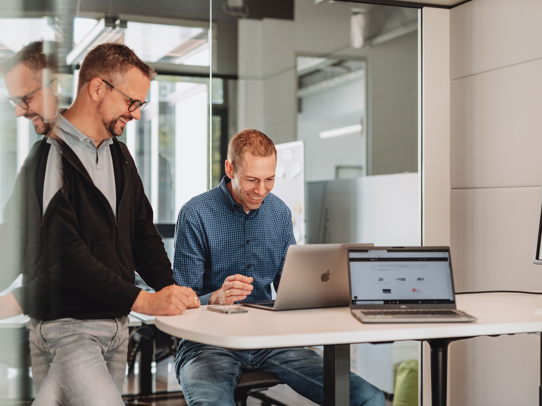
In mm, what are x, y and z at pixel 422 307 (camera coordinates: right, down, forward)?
(475, 328, 1776)

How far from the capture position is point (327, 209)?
475 centimetres

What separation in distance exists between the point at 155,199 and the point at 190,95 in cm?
62

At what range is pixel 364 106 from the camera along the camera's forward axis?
645cm

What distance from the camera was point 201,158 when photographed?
3.15 metres

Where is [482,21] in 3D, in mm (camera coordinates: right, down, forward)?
(1109, -953, 2973)

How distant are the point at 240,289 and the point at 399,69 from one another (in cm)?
399

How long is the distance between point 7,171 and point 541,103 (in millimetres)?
2288

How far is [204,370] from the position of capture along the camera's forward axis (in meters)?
1.94

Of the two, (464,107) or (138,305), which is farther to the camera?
(464,107)

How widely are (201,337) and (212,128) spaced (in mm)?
1912

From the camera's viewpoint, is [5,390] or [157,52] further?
[157,52]

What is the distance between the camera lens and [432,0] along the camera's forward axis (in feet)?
10.2

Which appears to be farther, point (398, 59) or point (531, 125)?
point (398, 59)

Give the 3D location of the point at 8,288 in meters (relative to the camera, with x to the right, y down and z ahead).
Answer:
(-0.89, 0.29, 1.95)

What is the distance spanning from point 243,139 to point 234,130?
1.08 m

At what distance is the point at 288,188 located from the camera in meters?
4.43

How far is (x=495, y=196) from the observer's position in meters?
2.92

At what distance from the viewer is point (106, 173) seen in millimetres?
1837

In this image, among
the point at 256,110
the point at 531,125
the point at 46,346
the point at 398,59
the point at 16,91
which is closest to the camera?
the point at 46,346

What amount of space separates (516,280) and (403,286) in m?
1.27

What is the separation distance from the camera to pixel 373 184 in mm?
4037

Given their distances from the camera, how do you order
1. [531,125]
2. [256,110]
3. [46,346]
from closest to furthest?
[46,346], [531,125], [256,110]
